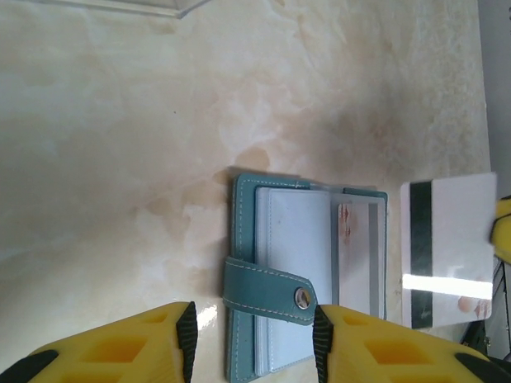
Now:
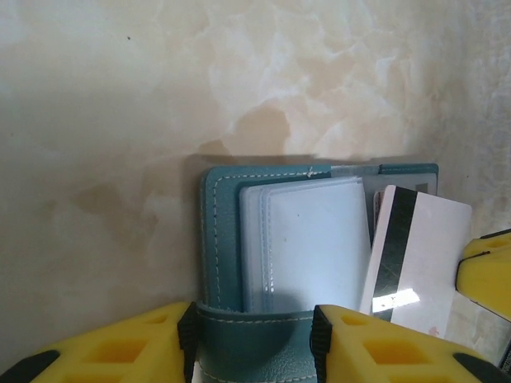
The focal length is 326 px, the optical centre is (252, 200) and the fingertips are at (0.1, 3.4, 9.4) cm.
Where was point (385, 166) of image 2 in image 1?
[348, 189]
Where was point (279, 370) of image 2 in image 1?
[273, 304]
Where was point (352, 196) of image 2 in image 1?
[323, 203]
